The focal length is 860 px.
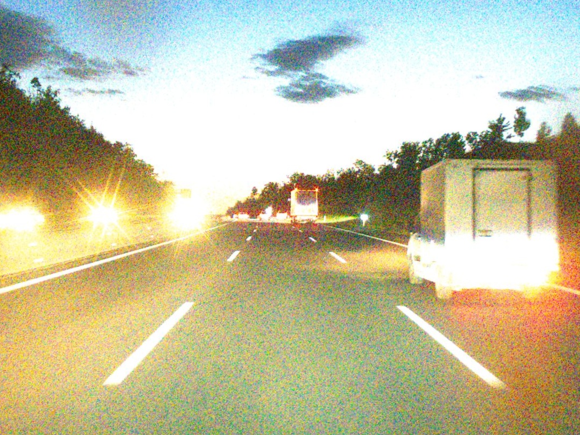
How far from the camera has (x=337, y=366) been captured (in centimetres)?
854

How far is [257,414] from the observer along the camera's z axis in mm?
6432

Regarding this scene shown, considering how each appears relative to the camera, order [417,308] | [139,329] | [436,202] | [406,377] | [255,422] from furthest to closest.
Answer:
[436,202] → [417,308] → [139,329] → [406,377] → [255,422]

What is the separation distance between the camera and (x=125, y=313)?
12883mm

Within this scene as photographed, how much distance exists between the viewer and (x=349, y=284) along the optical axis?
58.3ft

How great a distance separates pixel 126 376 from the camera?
7855mm

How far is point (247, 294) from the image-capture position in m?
15.5

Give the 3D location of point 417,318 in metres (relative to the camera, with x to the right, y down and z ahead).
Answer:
(1.80, 1.36, 12.22)

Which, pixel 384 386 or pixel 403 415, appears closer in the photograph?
pixel 403 415

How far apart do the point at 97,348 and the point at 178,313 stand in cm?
310

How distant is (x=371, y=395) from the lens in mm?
7194

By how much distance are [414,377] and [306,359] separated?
1347 mm

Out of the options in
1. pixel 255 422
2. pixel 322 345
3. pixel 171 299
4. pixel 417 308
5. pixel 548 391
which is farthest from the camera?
pixel 171 299

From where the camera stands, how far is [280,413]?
6505mm

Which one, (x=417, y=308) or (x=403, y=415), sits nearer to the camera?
(x=403, y=415)

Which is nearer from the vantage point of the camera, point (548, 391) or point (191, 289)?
point (548, 391)

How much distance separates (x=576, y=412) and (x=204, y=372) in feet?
11.3

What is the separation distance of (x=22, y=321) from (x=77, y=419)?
5.82 metres

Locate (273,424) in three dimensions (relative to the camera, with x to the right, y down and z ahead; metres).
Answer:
(-0.12, 1.40, 6.17)

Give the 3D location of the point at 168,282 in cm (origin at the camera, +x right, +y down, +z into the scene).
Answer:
(-250, 128, 1795)

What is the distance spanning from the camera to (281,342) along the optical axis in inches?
391

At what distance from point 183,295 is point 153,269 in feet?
22.1

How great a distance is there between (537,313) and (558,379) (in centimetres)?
528
